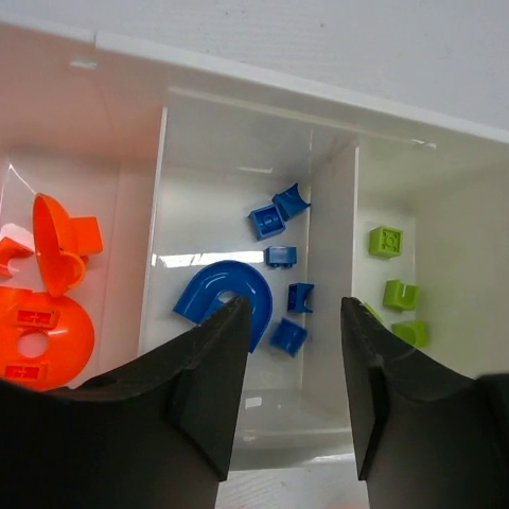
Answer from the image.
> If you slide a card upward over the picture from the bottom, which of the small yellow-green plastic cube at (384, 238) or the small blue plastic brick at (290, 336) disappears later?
The small yellow-green plastic cube.
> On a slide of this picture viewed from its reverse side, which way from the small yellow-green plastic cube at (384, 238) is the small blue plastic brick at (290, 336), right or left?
Right.
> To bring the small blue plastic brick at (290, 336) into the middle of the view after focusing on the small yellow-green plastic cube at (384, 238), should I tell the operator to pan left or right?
Left.
